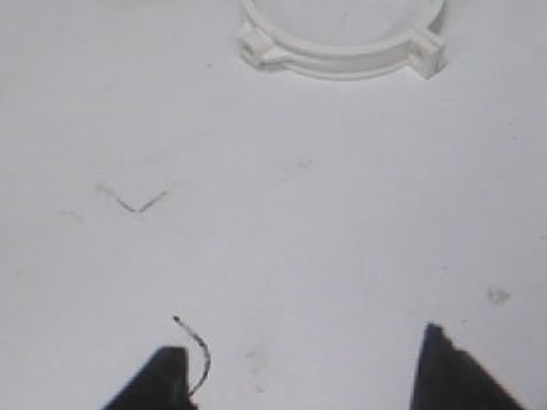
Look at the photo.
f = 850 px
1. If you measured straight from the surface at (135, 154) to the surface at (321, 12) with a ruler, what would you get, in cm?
Around 14.3 cm.
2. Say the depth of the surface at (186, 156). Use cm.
Around 44.2 cm.
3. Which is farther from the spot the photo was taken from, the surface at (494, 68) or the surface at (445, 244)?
The surface at (494, 68).
